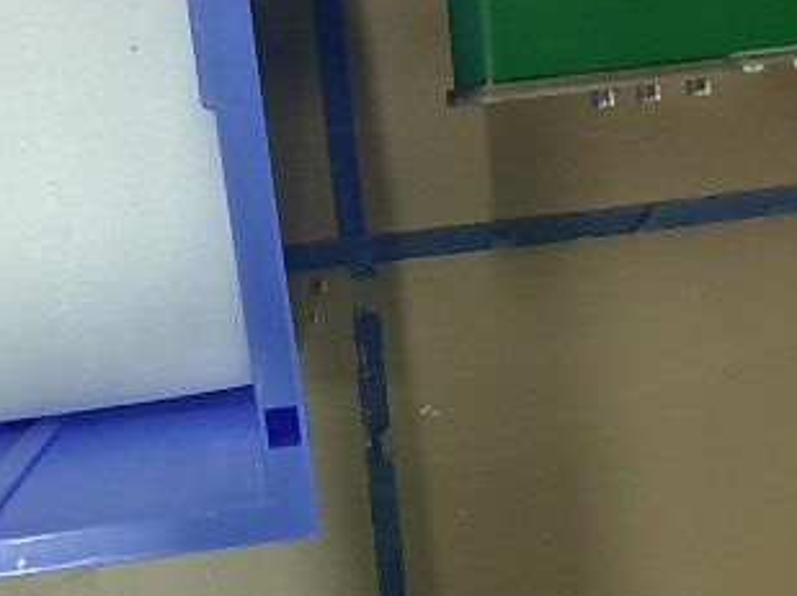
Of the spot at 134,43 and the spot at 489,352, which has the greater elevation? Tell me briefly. The spot at 134,43 is higher.
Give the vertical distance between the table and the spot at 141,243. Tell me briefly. Its height is 3.6 cm.
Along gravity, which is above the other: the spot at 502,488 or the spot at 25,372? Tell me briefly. The spot at 25,372 is higher.
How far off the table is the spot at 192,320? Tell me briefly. Its height is 3.7 cm.
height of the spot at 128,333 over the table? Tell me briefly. It's 3.7 cm up.
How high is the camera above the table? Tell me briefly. It's 42.8 cm up.
